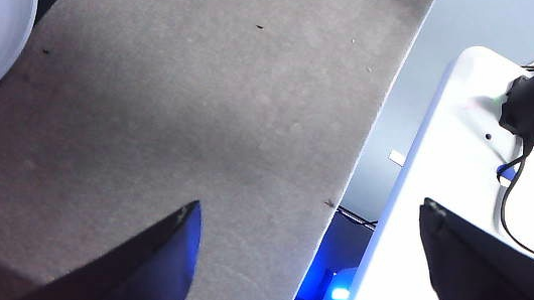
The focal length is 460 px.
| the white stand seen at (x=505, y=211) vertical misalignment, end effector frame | Down 140 mm |
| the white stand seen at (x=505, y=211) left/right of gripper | Right |
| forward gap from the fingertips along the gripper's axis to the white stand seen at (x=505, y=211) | 231 mm |
